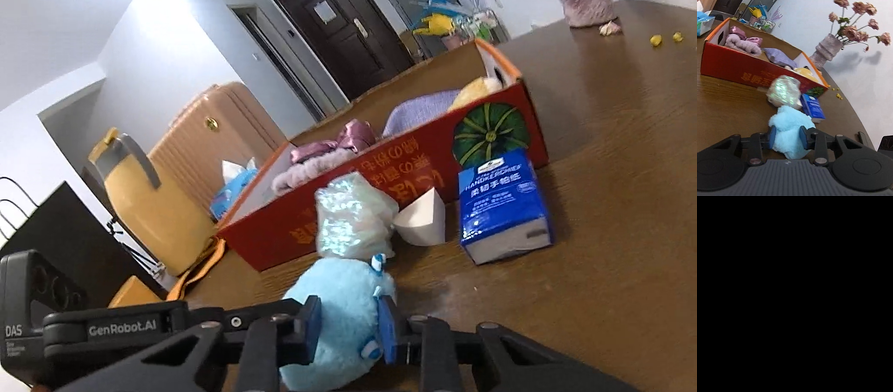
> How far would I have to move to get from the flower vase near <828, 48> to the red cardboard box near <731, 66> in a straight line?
58.7 centimeters
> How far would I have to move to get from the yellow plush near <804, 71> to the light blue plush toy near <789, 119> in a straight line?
21.7 centimeters
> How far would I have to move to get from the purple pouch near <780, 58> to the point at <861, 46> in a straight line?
67.5 centimeters
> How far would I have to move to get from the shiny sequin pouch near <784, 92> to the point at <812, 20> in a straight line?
126.3 centimeters
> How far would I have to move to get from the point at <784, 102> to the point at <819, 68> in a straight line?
57.0 centimeters
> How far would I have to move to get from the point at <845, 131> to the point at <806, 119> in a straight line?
27.9 centimeters
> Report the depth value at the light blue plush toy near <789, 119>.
15.7 centimeters
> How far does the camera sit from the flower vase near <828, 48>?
60.5 centimeters
